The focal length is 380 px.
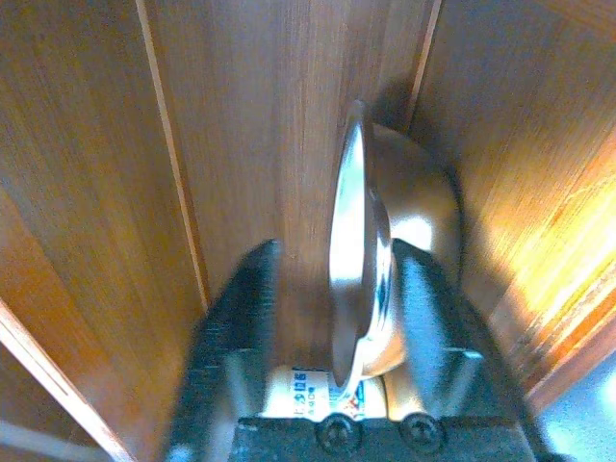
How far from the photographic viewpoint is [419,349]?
0.084 m

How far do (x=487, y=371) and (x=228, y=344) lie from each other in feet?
0.163

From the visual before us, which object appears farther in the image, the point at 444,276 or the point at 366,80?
the point at 366,80

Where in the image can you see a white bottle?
(318, 398)

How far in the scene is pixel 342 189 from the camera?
0.265m

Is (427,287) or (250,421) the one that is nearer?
(250,421)

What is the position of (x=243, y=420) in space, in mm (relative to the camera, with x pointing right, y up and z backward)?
(-10, -32, -63)

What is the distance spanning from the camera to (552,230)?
100 millimetres

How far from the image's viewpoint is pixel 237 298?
8.4 cm

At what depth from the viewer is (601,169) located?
87 millimetres

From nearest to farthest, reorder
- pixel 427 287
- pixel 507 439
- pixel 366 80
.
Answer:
pixel 507 439, pixel 427 287, pixel 366 80

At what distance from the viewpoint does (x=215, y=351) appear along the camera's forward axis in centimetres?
7.2

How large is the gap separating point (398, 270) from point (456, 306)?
0.019 meters

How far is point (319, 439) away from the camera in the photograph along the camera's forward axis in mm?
61

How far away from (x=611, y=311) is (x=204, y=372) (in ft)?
0.302

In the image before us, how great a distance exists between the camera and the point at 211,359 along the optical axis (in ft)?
0.232

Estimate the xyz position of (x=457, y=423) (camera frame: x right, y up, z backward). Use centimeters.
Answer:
(2.6, -3.2, -6.2)

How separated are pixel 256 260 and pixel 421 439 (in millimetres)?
55
